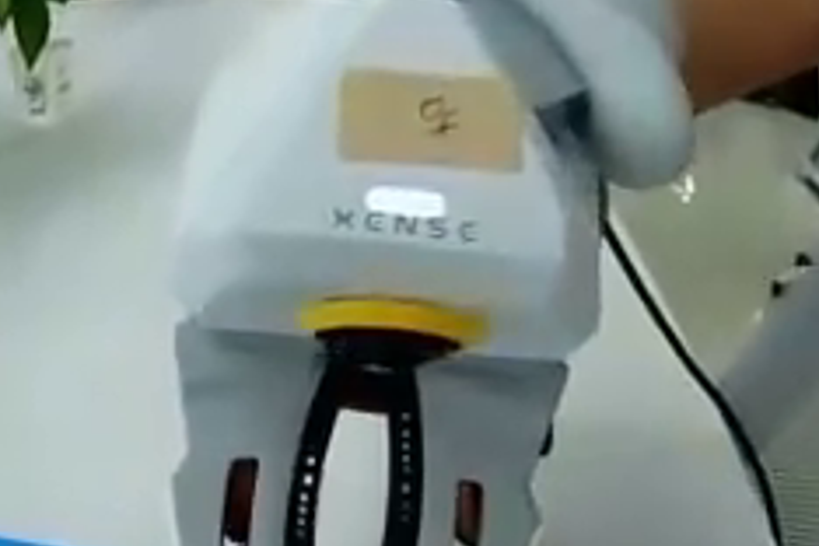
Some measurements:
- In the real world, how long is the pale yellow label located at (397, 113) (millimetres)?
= 24
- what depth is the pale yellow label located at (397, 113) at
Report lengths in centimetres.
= 9.6
